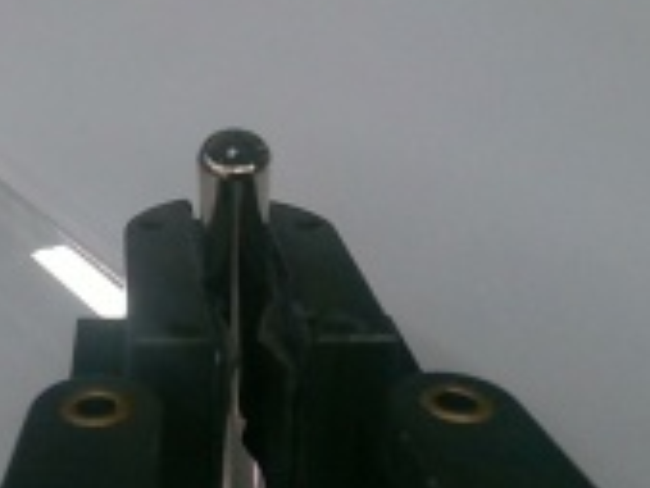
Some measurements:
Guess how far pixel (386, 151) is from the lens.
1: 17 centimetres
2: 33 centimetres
1
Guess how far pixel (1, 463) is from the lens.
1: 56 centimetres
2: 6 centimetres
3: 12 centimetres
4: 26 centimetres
3
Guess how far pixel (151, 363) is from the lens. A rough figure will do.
7 centimetres.
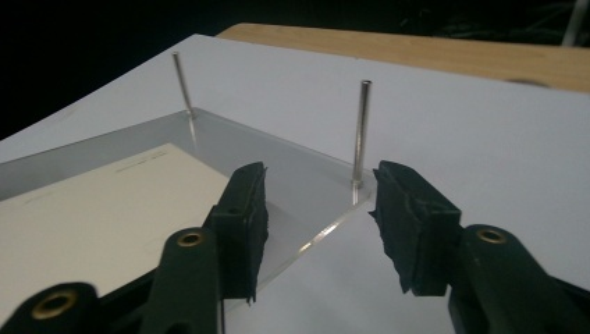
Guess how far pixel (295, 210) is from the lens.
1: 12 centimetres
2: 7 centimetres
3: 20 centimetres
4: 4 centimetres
3
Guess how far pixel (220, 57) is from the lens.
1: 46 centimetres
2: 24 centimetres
1
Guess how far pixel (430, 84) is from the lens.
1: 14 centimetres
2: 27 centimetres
2
